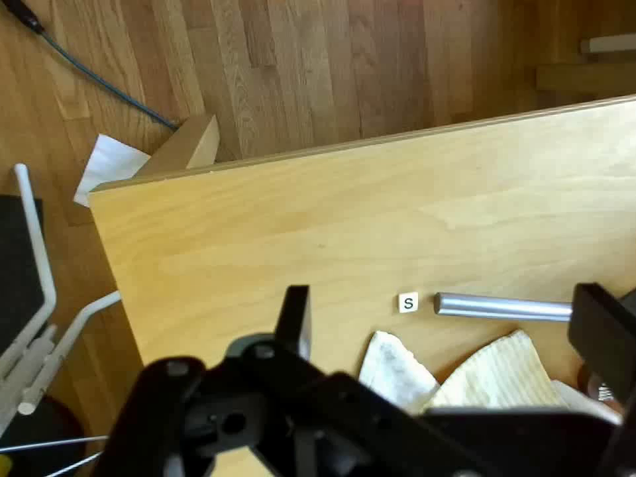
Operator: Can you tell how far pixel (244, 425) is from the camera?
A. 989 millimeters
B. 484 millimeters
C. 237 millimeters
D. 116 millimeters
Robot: D.
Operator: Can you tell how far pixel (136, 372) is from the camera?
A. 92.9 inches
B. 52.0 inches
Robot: B.
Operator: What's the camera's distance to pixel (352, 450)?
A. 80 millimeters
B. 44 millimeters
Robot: A.
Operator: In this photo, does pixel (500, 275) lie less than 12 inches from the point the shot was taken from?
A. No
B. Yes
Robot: A.
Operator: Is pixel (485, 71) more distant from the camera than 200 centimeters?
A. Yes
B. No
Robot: B.
